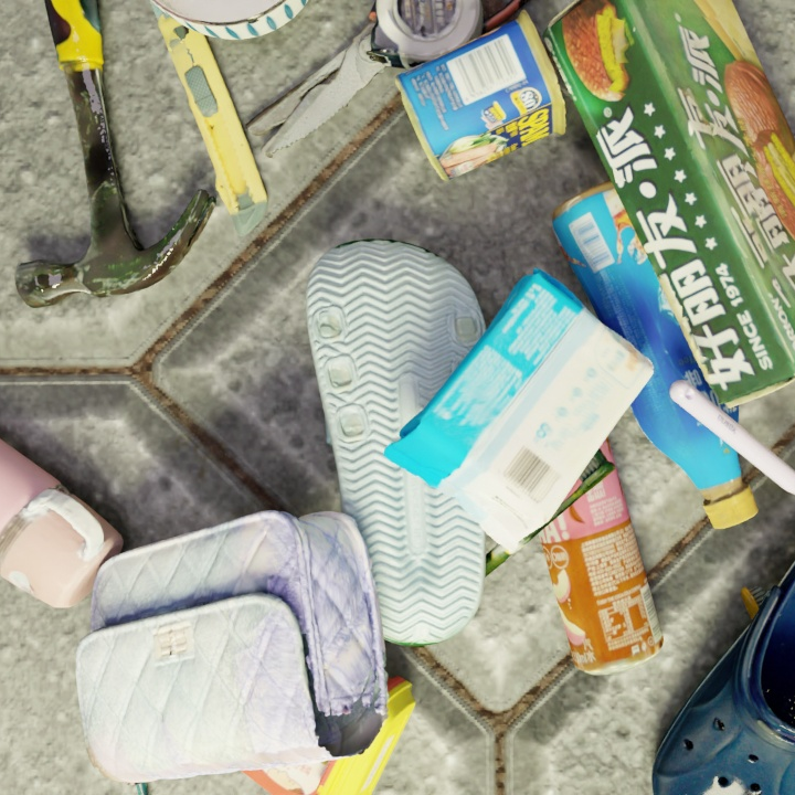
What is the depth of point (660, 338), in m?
0.586
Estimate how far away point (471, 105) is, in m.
0.570
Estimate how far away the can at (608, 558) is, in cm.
62.4
